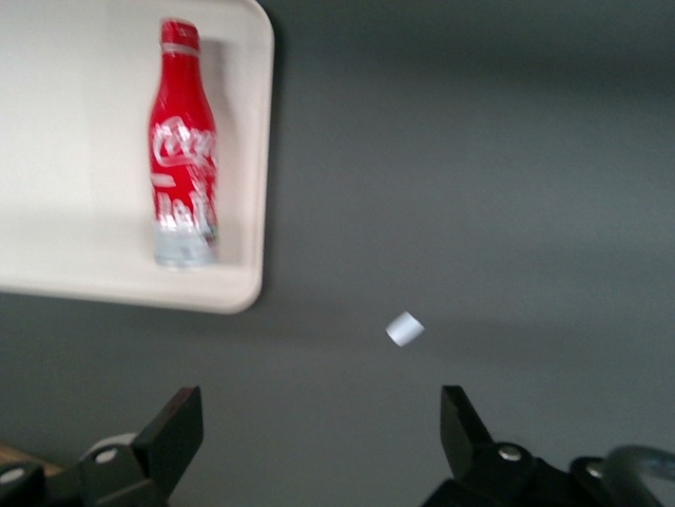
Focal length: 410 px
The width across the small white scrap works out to 30 mm.
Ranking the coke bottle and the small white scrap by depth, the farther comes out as the small white scrap.
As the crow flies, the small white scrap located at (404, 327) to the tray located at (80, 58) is 369 mm.
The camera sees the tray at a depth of 339 mm.
